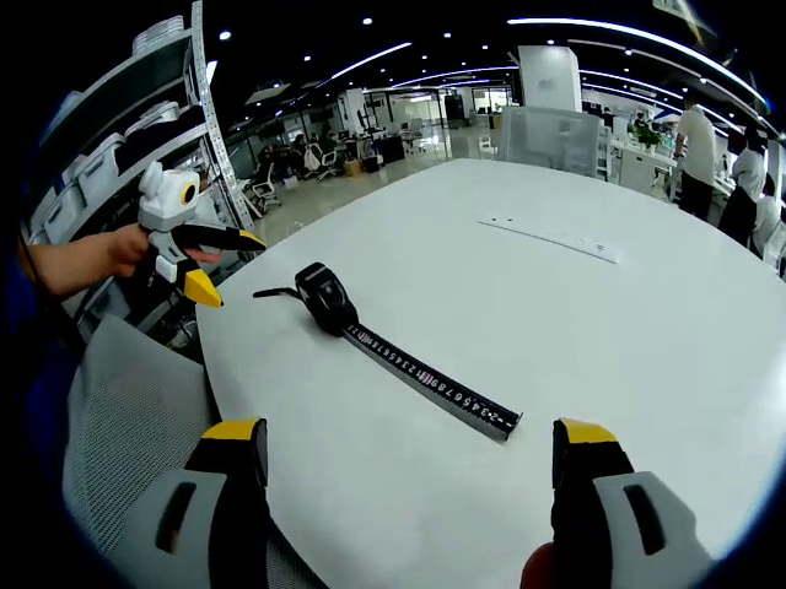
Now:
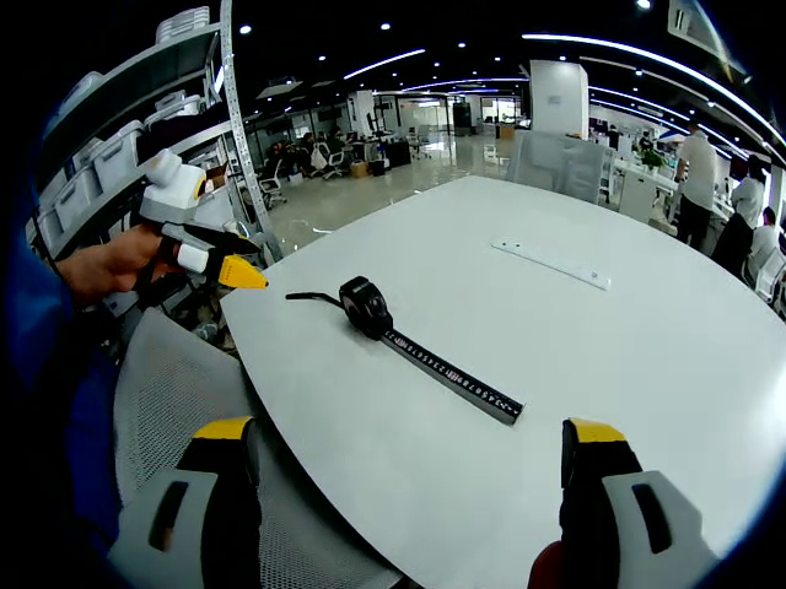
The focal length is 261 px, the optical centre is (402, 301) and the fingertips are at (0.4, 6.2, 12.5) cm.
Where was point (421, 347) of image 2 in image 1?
[388, 343]
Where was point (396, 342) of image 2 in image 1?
[359, 338]
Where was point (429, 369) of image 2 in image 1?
[396, 370]
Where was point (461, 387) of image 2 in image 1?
[434, 391]
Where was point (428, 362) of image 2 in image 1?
[395, 361]
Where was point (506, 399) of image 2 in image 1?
[494, 406]
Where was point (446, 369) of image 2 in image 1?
[417, 370]
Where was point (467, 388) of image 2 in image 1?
[442, 393]
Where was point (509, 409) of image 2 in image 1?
[497, 419]
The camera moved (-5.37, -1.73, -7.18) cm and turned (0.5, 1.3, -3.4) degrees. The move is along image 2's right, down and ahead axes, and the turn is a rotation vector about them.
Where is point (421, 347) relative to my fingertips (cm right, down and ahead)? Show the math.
Match in image 1: (388, 343)
Lens distortion: small
With the camera's turn undone = (388, 343) rotated by (-0.5, -1.3, 3.4) degrees = (379, 344)
Shift in x = 379 - 421 = -42 px
Pixels from centre = 379 - 402 = -23 px
Depth = (focal length · move right - pixels from centre · move ahead) / shift = (261 · (-5.37) - (-23) · (-7.18)) / (-42) = (-1401.57 - 165.14) / (-42) = -1566.71 / (-42) = 37.3 cm
Right of the camera ≈ 2.8 cm
Down from the camera ≈ 6.7 cm
From the fingertips = (right, down, depth) - fingertips = (2.8, 6.7, 37.3) - (0.4, 6.2, 12.5) = (2.4, 0.5, 24.8) cm
Between the fingers? no
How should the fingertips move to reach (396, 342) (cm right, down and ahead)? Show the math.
Match in image 1: (359, 338)
Lens distortion: small
With the camera's turn undone = (359, 338) rotated by (-0.5, -1.3, 3.4) degrees = (351, 338)
Shift in x = 351 - 396 = -45 px
Pixels from centre = 351 - 402 = -51 px
Depth = (focal length · move right - pixels from centre · move ahead) / shift = (261 · (-5.37) - (-51) · (-7.18)) / (-45) = (-1401.57 - 366.18) / (-45) = -1767.75 / (-45) = 39.3 cm
Right of the camera ≈ -0.9 cm
Down from the camera ≈ 6.4 cm
From the fingertips = (right, down, depth) - fingertips = (-0.9, 6.4, 39.3) - (0.4, 6.2, 12.5) = (-1.3, 0.2, 26.8) cm
Between the fingers? no
